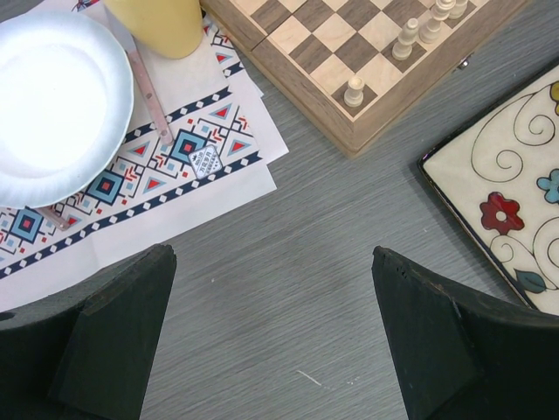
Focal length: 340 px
> If a tool sweeps the yellow cup rightward in the camera image, does the yellow cup get closer to the pale pawn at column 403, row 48?
yes
> In the image, which direction should the pale pawn be nudged to increase its distance from the yellow cup, right or left?
right
> If the image were rotated 180 degrees, which side would the flowered plate at column 493, row 171 be on, right or left?
left
